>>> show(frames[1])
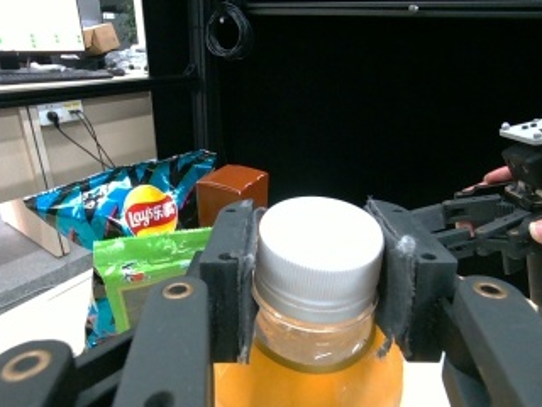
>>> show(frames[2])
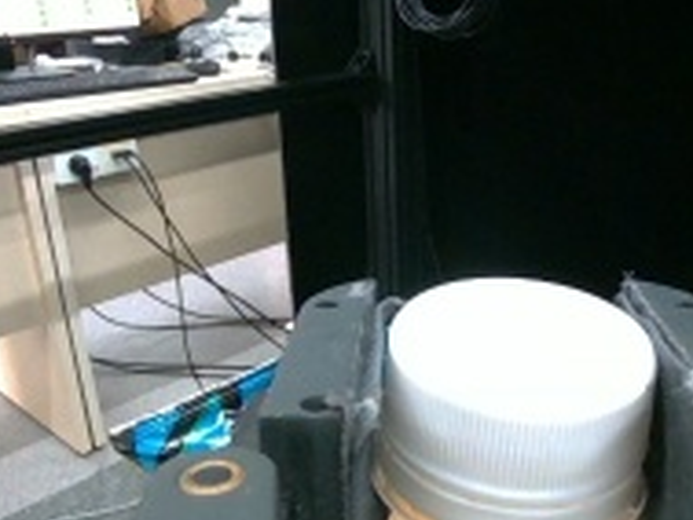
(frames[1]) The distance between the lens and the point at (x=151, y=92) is 53.5 inches.
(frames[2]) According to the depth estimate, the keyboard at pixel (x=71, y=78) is 67.6 inches from the camera.
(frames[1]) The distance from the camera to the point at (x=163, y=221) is 14.1 inches.
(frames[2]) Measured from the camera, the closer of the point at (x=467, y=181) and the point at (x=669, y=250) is the point at (x=669, y=250).
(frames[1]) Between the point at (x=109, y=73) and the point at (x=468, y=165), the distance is 58.4 inches.
